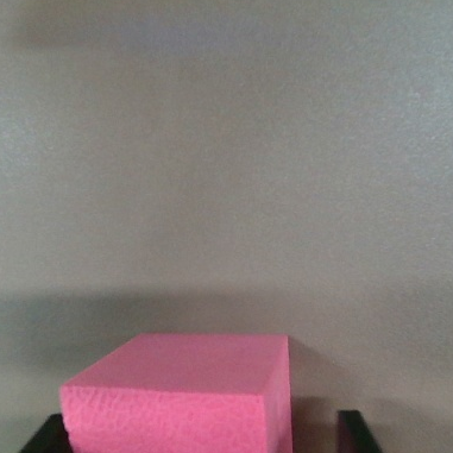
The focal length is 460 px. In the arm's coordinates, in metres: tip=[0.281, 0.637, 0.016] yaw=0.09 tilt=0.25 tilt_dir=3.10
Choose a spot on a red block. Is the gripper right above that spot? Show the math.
Red block: at (178, 425)
Going straight down, the gripper lands at: (208, 420)
Error right in the picture ≈ 0.007 m, after correcting for the viewing angle (in raw pixels, the point is left of the landing spot)
Error up in the picture ≈ 0.019 m
Picture right, in the arm's axes = (cos(yaw), sin(yaw)) = (cos(0.09), sin(0.09)) = (0.996, 0.090)
Picture up, in the arm's axes = (-sin(yaw), cos(yaw)) = (-0.090, 0.996)
Move = error right · picture right + error up · picture up = 0.007 · (0.996, 0.090) + 0.019 · (-0.090, 0.996) = (0.005, 0.020) m
New position = tip + move = (0.281, 0.637) + (0.005, 0.020) = (0.286, 0.657) m
Distance to move = √(0.005² + 0.020²) = 0.021 m
Lined up (within 0.02 m)? 0.021 ≥ 0.02, so no
